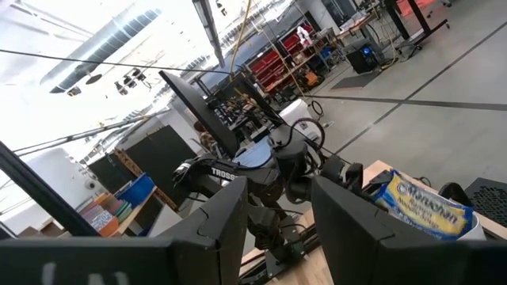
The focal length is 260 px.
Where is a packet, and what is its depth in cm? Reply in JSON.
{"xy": [440, 217], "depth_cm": 43.9}
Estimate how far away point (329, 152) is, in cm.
313.1
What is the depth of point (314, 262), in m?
0.669
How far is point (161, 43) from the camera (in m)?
4.406
